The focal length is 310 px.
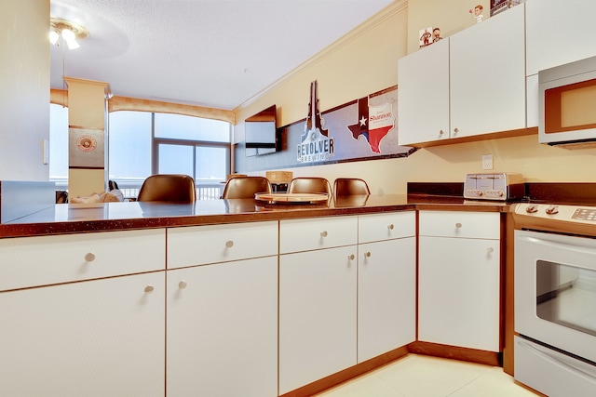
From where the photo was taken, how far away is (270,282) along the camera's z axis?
1263 mm

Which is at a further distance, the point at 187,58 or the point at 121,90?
the point at 121,90

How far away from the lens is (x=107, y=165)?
604cm

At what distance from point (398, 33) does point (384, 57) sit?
9.4 inches

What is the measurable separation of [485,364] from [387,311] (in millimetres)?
642

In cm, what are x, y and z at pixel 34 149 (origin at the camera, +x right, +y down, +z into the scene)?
(-112, -21, 130)

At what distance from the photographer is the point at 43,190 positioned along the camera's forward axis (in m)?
1.35

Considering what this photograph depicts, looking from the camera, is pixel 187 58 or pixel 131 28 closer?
pixel 131 28

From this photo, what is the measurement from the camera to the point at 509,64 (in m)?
1.85

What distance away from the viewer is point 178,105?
21.9 ft

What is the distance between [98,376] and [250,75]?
482 cm

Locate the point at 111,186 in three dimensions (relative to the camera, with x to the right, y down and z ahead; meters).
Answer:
(-3.27, -0.21, 5.34)

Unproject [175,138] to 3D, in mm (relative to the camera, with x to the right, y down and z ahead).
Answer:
(-2799, -1362, 6973)

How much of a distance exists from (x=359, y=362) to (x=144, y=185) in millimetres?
1785

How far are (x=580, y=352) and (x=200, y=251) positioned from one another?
162 centimetres

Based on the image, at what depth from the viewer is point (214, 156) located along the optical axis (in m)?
7.45

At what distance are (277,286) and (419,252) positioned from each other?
3.06ft

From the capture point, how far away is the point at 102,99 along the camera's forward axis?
531 cm

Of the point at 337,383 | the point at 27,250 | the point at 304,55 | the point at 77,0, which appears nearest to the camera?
the point at 27,250

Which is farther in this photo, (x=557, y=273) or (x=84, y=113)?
(x=84, y=113)

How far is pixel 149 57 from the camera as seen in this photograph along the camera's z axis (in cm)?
432

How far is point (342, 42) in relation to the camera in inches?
146

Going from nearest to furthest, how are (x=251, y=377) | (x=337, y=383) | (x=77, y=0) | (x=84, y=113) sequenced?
(x=251, y=377) < (x=337, y=383) < (x=77, y=0) < (x=84, y=113)
